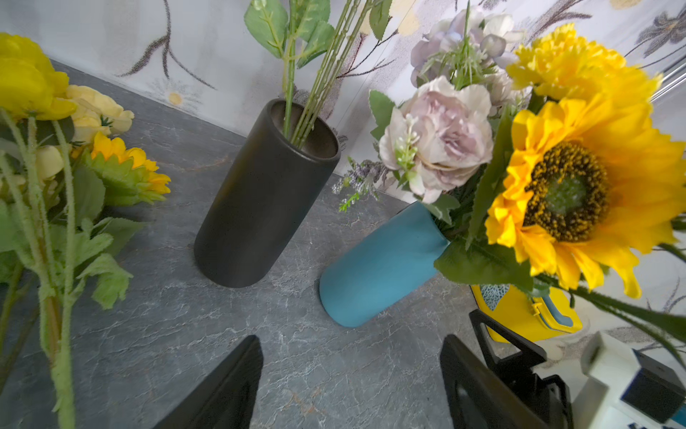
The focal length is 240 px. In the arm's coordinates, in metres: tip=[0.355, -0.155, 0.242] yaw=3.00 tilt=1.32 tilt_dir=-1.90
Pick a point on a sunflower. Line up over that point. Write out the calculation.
Sunflower: at (591, 198)
Going straight down, the gripper lands at: (208, 419)
Gap right in the picture ≈ 0.088 m
Gap up in the picture ≈ 0.059 m
Picture right, in the arm's axes = (cos(yaw), sin(yaw)) = (cos(3.00), sin(3.00)) = (-0.990, 0.141)
Picture up, in the arm's axes = (-sin(yaw), cos(yaw)) = (-0.141, -0.990)
Move = gap right × picture right + gap up × picture up = 0.088 × (-0.990, 0.141) + 0.059 × (-0.141, -0.990) = (-0.095, -0.046) m
Target = tip + move = (0.355, -0.155) + (-0.095, -0.046) = (0.260, -0.201) m
Length of the move = √((-0.095)² + (-0.046)²) = 0.106 m
Lined up before moving (within 0.02 m)? 0.106 ≥ 0.02, so no
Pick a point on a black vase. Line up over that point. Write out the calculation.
Black vase: at (277, 176)
Going straight down, the gripper lands at: (208, 419)
Gap right in the picture ≈ -0.039 m, ignoring height (the point only appears right of the landing spot because of the viewpoint)
Gap up in the picture ≈ 0.123 m
Picture right, in the arm's axes = (cos(yaw), sin(yaw)) = (cos(3.00), sin(3.00)) = (-0.990, 0.141)
Picture up, in the arm's axes = (-sin(yaw), cos(yaw)) = (-0.141, -0.990)
Move = gap right × picture right + gap up × picture up = -0.039 × (-0.990, 0.141) + 0.123 × (-0.141, -0.990) = (0.021, -0.127) m
Target = tip + move = (0.355, -0.155) + (0.021, -0.127) = (0.376, -0.282) m
Length of the move = √(0.021² + (-0.127)²) = 0.129 m
Lined up before moving (within 0.02 m)? 0.129 ≥ 0.02, so no
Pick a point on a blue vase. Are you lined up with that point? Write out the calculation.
Blue vase: at (387, 265)
Going straight down, the gripper lands at: (208, 419)
Gap right in the picture ≈ 0.114 m
Gap up in the picture ≈ 0.125 m
Picture right, in the arm's axes = (cos(yaw), sin(yaw)) = (cos(3.00), sin(3.00)) = (-0.990, 0.141)
Picture up, in the arm's axes = (-sin(yaw), cos(yaw)) = (-0.141, -0.990)
Move = gap right × picture right + gap up × picture up = 0.114 × (-0.990, 0.141) + 0.125 × (-0.141, -0.990) = (-0.130, -0.108) m
Target = tip + move = (0.355, -0.155) + (-0.130, -0.108) = (0.225, -0.263) m
Length of the move = √((-0.130)² + (-0.108)²) = 0.169 m
Lined up (within 0.02 m)? 0.169 ≥ 0.02, so no
